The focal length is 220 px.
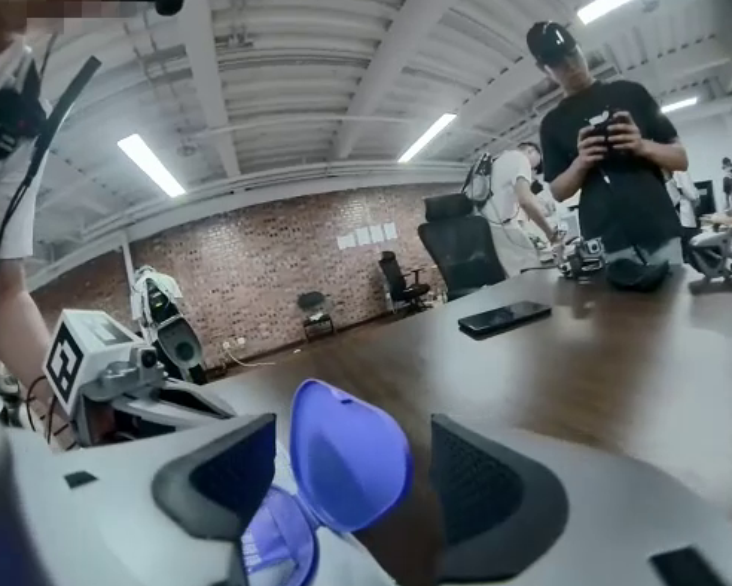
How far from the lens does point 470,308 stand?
0.509 meters

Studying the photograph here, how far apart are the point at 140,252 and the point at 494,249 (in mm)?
4439

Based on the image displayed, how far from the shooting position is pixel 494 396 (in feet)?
0.657

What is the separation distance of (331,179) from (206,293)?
276.9cm

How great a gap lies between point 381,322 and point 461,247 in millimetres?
2664

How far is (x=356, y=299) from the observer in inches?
151.52

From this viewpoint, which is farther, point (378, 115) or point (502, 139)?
point (502, 139)

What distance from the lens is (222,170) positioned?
2.833m

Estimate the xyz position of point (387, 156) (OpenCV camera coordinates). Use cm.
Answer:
(43.0, -252.7, 386.5)

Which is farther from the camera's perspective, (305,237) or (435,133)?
(305,237)

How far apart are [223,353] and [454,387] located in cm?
368.9

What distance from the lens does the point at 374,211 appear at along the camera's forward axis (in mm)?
3989

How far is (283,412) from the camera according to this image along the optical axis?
0.265m

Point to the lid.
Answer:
(347,454)

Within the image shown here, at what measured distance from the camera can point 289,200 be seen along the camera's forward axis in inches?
135.20

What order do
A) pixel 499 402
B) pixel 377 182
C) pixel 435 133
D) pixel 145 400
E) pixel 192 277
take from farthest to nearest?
1. pixel 377 182
2. pixel 192 277
3. pixel 435 133
4. pixel 499 402
5. pixel 145 400

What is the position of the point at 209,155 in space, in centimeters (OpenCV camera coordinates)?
(-206.0, -190.9, 236.5)

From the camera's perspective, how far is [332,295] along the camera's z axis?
3690 millimetres
